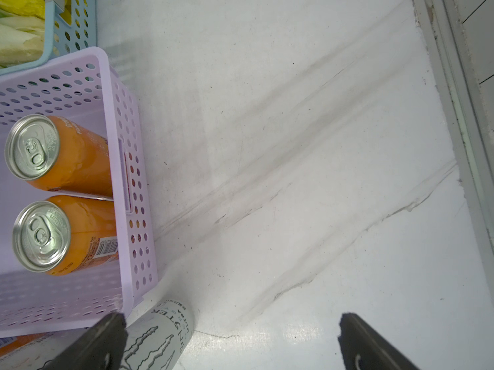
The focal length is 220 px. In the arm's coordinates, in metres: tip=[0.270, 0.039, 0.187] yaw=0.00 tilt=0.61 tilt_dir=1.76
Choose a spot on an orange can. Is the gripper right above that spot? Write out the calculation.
Orange can: at (56, 155)
Going straight down, the gripper lands at: (253, 265)
Error right in the picture ≈ -0.158 m
Error up in the picture ≈ 0.095 m
Picture right, in the arm's axes = (cos(yaw), sin(yaw)) = (cos(0.00), sin(0.00)) = (1.000, 0.000)
Picture up, in the arm's axes = (-sin(yaw), cos(yaw)) = (0.000, 1.000)
Move = error right * picture right + error up * picture up = -0.158 * (1.000, 0.000) + 0.095 * (0.000, 1.000) = (-0.158, 0.095) m
Goal = tip + move = (0.270, 0.039) + (-0.158, 0.095) = (0.112, 0.134) m
Length of the move = sqrt((-0.158)^2 + 0.095^2) = 0.184 m
Lined up (within 0.02 m)? 0.184 >= 0.02, so no
